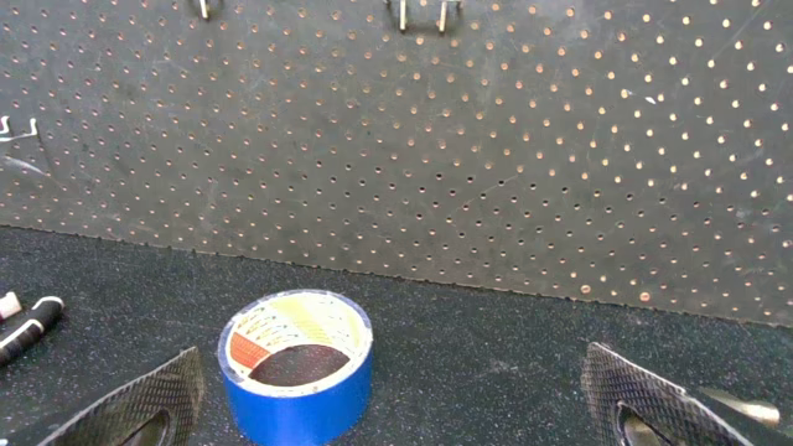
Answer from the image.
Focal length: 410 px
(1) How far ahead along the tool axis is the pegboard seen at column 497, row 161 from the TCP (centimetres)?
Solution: 23.9
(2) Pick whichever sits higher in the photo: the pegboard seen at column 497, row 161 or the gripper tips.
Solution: The pegboard seen at column 497, row 161.
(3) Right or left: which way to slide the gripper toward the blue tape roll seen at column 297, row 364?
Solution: left
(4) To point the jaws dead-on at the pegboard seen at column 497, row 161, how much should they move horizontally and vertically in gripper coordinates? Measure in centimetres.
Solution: 7.8 to the right; 3.4 down
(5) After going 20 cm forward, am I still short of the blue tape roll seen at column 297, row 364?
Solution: No.
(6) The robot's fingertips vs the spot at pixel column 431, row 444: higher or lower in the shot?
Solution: Higher.
